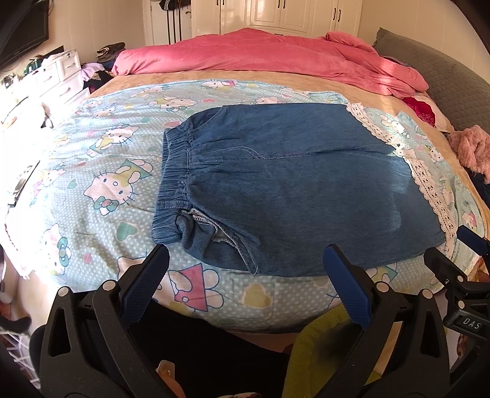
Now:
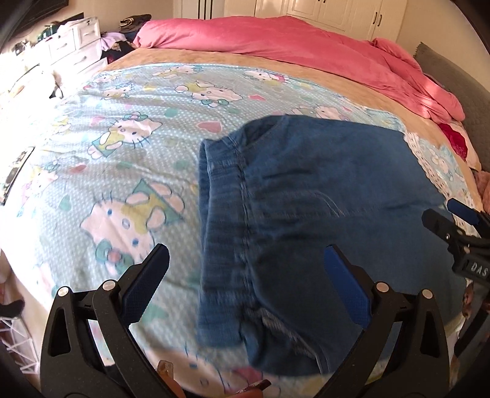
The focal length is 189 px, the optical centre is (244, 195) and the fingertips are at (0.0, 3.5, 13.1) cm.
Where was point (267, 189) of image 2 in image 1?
[203, 148]
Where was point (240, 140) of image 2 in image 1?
[189, 126]
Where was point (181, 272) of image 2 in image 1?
[148, 203]
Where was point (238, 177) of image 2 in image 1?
[186, 146]
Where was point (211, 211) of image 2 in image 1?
[167, 164]
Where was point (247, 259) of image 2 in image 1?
[185, 183]
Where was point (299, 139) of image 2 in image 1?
[233, 120]
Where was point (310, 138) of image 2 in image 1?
[244, 118]
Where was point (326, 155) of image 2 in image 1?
[254, 126]
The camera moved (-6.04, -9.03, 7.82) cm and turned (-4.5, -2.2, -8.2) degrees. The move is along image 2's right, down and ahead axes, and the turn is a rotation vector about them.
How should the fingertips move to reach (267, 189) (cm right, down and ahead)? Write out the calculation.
Same point in image 1: (203, 148)
Lens distortion: small
Without the rotation = (203, 148) rotated by (4.5, 2.2, 8.2) degrees = (218, 127)
Shift in y = 127 - 189 = -62 px
Pixels from centre = 127 - 195 = -68 px
Depth = (focal length * move down - pixels from centre * move ahead) / shift = (189 * (-9.03) - (-68) * 7.82) / (-62) = (-1706.67 - (-531.76)) / (-62) = -1174.91 / (-62) = 19.0 cm
Right of the camera = (x - centre x) * depth / focal length = (267 - 244) * 19.0 / 189 = 2.3 cm
Down from the camera = (y - centre y) * depth / focal length = (189 - 195) * 19.0 / 189 = -0.6 cm
Offset = (right, down, depth) - fingertips = (2.3, -0.6, 19.0) - (0.0, 3.5, 13.1) = (2.3, -4.1, 5.9) cm
Would closing now pinch that exact spot? no
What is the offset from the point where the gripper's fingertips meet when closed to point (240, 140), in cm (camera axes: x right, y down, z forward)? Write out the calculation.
Same point in image 1: (189, 126)
Lens distortion: too large to triangulate
Depth ~ 21.5 cm
Right of the camera ~ -0.5 cm
Down from the camera ~ -6.4 cm
Offset = (right, down, depth) - fingertips = (-0.5, -6.4, 21.5) - (0.0, 3.5, 13.1) = (-0.5, -9.9, 8.4) cm
Would closing now pinch that exact spot? no
